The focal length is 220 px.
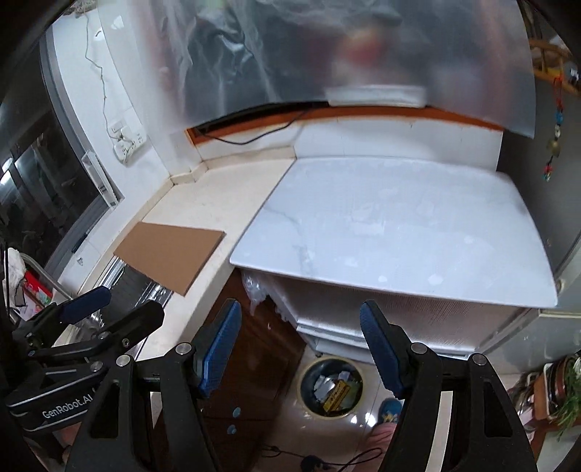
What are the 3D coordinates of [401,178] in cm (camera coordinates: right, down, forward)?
(24.7, -17.3, 48.6)

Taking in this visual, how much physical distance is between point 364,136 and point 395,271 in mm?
404

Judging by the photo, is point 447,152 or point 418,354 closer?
point 418,354

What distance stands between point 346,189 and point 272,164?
0.300m

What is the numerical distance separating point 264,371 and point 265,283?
35.1 cm

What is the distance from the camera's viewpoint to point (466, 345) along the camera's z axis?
1.538 ft

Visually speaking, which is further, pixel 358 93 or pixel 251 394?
pixel 251 394

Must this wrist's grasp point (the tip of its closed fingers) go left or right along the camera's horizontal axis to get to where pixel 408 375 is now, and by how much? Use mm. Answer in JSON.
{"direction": "right", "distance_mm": 40}

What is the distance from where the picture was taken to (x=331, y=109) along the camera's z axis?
0.514 m

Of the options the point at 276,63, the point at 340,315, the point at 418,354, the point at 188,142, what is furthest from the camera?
the point at 188,142

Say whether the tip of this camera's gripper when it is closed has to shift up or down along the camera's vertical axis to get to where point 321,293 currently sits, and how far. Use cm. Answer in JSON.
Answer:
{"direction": "down", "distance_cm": 6.8}

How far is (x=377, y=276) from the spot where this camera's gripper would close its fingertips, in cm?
25.1

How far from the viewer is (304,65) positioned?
15.90 inches

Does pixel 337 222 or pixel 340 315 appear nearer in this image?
pixel 337 222

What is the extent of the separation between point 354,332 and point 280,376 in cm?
37.5

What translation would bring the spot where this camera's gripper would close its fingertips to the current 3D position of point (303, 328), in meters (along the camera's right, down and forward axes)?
(0.013, 0.223, 0.575)

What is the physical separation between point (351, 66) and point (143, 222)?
0.826 m

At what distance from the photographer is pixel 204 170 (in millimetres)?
820

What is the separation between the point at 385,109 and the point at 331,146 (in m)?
0.200

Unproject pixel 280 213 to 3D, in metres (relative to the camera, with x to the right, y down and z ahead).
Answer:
(-0.042, -0.083, 0.506)

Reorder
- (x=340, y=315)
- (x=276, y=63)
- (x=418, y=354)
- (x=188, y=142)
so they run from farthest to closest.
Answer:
(x=188, y=142)
(x=340, y=315)
(x=276, y=63)
(x=418, y=354)

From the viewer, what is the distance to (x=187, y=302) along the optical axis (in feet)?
1.292

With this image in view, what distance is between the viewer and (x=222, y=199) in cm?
62.0

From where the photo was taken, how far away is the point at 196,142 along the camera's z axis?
73.8 centimetres

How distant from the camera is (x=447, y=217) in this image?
1.235 ft

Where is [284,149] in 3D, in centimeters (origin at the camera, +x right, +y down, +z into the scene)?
(-4.8, -31.9, 66.6)

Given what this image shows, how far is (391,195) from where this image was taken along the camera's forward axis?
1.495ft
